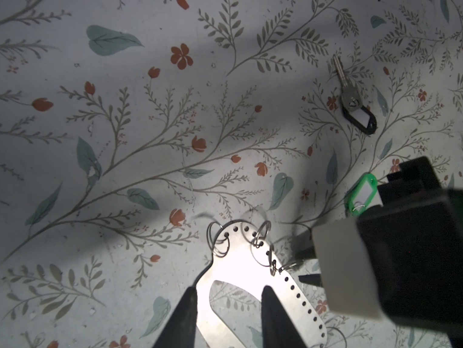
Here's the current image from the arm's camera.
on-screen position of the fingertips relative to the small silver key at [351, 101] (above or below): Below
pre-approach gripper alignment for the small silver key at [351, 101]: Right: 5 inches, then up: 3 inches
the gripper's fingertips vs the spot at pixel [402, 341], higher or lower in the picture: Higher
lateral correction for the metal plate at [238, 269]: Right
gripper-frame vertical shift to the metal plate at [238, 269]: Down: 2 inches
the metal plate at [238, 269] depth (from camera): 7 inches
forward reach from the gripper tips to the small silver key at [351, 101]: 6 inches
